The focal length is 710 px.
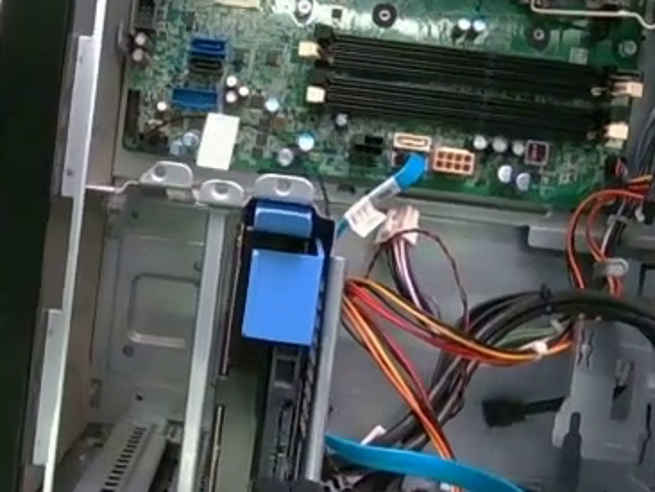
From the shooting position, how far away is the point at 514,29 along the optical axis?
35.3cm

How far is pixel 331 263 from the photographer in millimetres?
218

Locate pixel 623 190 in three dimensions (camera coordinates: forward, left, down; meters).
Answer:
(0.334, -0.132, -0.025)

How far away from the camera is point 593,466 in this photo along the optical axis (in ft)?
1.18

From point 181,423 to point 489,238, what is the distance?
0.18 meters

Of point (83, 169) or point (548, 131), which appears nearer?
point (83, 169)

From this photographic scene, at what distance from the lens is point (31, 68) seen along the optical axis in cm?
18.0

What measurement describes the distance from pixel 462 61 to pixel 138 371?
0.22 m

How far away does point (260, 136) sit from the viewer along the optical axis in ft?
1.12

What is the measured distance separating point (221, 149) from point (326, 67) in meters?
0.08

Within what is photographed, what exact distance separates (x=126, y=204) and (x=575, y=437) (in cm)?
23.6

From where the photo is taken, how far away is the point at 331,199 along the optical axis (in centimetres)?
35.8

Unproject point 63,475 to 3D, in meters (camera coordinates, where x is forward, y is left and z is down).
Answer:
(0.282, 0.109, 0.095)

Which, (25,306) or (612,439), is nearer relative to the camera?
(25,306)

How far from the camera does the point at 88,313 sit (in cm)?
33.5

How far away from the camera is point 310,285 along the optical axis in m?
0.21

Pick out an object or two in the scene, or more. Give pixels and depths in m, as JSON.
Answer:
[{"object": "motherboard", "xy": [455, 70], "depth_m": 0.344}, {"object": "drive cage", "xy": [138, 339], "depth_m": 0.355}]

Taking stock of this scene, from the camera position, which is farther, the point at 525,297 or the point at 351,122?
the point at 351,122
